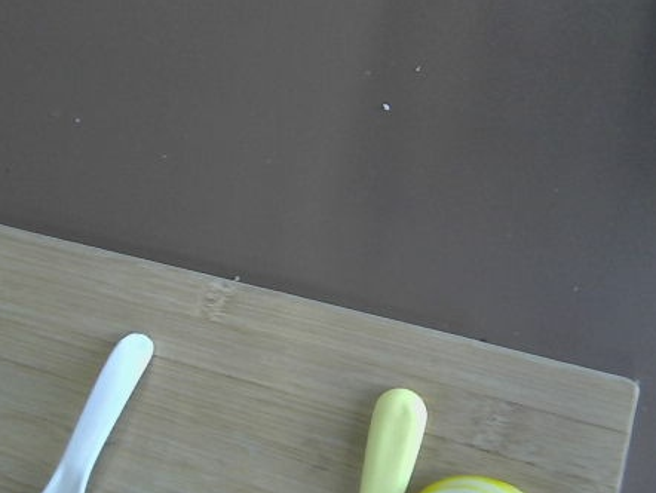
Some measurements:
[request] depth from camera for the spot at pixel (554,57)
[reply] about 304 mm
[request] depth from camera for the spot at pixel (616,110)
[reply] about 295 mm
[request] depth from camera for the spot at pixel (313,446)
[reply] about 303 mm
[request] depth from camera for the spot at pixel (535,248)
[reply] about 301 mm
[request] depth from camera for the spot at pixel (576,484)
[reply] about 276 mm
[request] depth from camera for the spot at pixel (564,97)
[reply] about 301 mm
